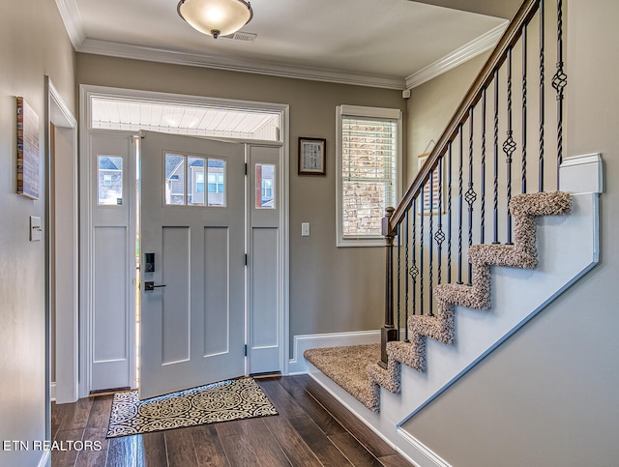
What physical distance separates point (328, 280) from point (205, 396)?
1.40 m

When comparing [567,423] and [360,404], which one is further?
[360,404]

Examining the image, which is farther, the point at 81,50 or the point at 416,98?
the point at 416,98

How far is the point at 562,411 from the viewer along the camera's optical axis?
162 cm

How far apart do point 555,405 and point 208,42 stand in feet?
10.3

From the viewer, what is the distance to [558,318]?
1.64m

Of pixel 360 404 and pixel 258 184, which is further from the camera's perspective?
pixel 258 184

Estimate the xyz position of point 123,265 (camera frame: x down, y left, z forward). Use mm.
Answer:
(246, 1437, 3469)

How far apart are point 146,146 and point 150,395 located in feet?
5.98

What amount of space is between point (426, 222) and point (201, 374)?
2.27m

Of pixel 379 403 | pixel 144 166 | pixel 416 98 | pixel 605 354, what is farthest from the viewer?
pixel 416 98

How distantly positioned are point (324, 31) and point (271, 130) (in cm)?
123

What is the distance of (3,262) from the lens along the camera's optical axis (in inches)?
62.8

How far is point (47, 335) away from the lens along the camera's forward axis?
7.71ft

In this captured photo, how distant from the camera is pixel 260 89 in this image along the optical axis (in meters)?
3.83

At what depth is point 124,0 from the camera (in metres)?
2.75

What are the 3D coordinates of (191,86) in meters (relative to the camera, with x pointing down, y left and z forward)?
(-1.19, 0.96, 3.63)

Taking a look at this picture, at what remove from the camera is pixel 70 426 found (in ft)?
9.37

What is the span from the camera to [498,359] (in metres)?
1.91

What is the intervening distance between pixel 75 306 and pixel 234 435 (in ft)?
5.01

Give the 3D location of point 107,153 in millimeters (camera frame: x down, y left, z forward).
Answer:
(-613, 1540, 3432)

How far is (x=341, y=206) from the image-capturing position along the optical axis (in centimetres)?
406

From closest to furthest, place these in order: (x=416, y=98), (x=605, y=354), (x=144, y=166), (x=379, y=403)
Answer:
(x=605, y=354) → (x=379, y=403) → (x=144, y=166) → (x=416, y=98)
